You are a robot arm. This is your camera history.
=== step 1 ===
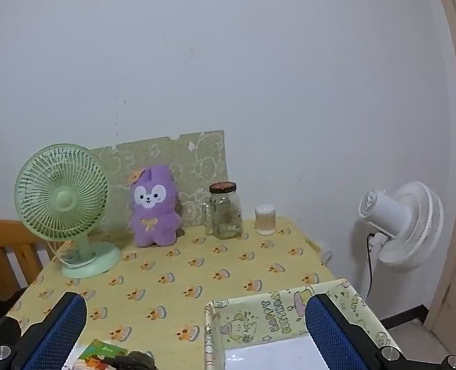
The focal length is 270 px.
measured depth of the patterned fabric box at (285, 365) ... 28.8 cm
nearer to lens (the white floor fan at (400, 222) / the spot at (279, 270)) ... the spot at (279, 270)
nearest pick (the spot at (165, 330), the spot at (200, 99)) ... the spot at (165, 330)
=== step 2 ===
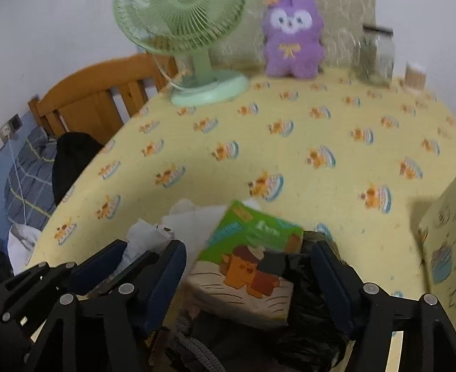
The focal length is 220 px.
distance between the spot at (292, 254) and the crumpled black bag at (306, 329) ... 4.5 cm
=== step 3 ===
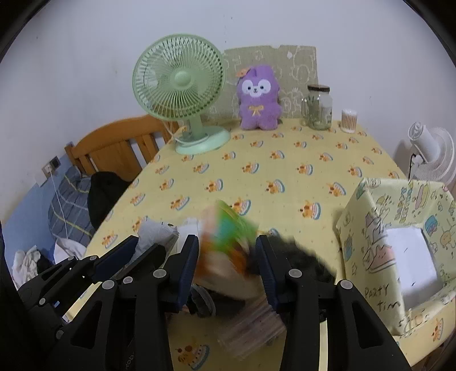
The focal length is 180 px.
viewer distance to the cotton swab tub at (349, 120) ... 41.4 cm
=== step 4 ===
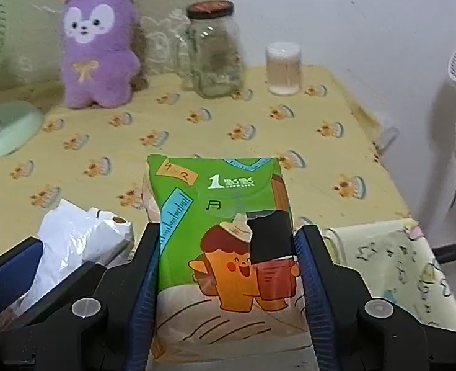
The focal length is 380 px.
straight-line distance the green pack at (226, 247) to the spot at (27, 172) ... 44.6 cm
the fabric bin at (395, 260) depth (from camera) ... 23.6 cm
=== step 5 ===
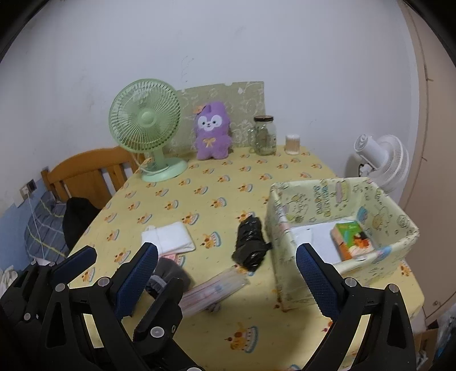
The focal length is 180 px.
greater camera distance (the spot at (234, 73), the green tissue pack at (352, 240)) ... the spot at (234, 73)
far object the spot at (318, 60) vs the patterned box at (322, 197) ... the spot at (318, 60)
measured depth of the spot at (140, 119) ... 39.2 cm
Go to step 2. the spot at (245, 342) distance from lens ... 9.8 cm
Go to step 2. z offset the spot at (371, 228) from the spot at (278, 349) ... 7.8 cm
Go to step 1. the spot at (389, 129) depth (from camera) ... 81.6 cm
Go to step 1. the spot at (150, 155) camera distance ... 75.3 cm
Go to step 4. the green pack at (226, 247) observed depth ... 11.1 cm
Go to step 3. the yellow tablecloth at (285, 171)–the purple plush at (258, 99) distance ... 27.1 cm
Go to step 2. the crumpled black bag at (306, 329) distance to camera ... 8.6 cm
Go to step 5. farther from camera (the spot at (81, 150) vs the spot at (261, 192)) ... the spot at (81, 150)
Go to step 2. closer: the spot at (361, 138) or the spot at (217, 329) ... the spot at (217, 329)
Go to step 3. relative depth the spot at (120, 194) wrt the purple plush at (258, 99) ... 28.0 cm
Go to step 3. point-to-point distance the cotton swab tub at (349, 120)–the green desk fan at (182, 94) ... 48.8 cm
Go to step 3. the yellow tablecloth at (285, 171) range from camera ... 34.3 cm
